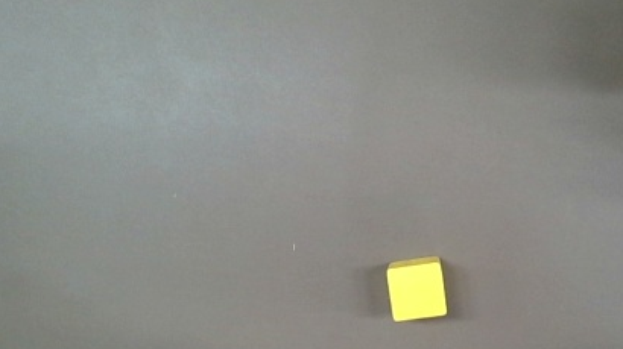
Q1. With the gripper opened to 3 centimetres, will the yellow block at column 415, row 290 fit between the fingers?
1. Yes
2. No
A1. 2.

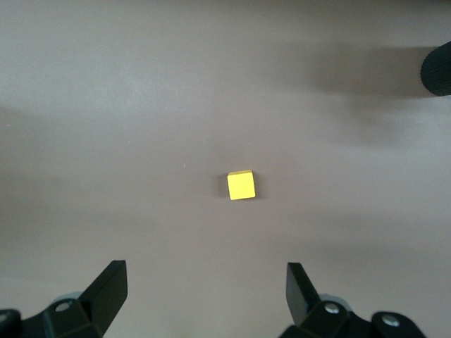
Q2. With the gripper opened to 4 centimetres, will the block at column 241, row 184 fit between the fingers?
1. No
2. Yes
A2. 1.

